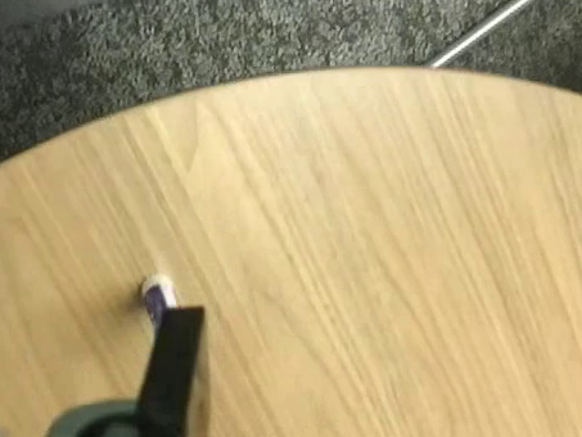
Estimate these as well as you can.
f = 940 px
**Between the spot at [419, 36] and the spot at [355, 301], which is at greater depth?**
The spot at [419, 36]

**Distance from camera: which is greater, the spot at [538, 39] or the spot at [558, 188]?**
The spot at [538, 39]

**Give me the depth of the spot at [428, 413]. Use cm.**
58.4 centimetres

